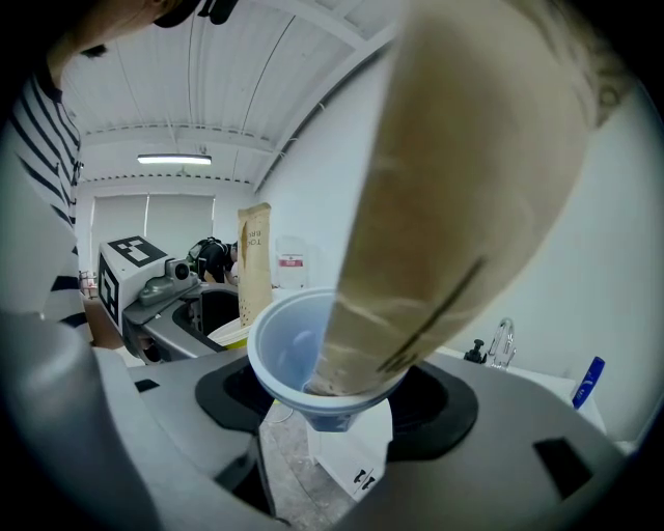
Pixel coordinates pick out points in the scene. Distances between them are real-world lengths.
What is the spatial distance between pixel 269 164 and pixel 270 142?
1.413 feet

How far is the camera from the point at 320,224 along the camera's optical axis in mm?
1280

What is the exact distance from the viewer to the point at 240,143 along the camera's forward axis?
170.5cm

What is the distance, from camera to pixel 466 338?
542mm

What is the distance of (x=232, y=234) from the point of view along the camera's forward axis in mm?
3402

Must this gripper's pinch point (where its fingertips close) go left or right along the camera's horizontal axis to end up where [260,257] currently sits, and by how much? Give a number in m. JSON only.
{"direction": "left", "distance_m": 0.068}

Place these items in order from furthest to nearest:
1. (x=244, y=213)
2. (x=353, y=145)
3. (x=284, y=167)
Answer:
(x=284, y=167) > (x=353, y=145) > (x=244, y=213)

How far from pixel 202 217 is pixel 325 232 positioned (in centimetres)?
367.9

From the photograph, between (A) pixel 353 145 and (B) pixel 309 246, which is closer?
(A) pixel 353 145

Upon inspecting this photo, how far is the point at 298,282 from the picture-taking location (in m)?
1.29

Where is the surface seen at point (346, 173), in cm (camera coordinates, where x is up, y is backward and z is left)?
(64.3, -101.4, -9.1)

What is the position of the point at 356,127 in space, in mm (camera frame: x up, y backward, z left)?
(990, -906, -167)

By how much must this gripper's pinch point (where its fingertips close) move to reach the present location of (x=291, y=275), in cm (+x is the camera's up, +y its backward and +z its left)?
(-3.4, -114.1, 33.5)

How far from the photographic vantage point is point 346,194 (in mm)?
1020

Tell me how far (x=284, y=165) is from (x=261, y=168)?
3.043ft

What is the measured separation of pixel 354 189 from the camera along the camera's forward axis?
95.5 cm

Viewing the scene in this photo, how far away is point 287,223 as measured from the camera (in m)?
1.88

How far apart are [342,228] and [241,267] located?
95.1cm

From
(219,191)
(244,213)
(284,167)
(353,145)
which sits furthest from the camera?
(219,191)

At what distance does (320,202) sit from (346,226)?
1.411 feet

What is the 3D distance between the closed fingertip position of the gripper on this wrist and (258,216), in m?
0.15

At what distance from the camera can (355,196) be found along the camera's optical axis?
94.5 cm

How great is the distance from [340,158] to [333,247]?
688 mm

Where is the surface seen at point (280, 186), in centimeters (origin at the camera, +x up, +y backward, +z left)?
(120.6, -219.2, 80.4)

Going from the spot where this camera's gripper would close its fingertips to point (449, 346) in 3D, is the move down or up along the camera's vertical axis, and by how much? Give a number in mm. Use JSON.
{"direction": "down", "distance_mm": 345}

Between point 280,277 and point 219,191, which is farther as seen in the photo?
point 219,191

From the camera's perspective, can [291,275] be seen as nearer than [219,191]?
Yes
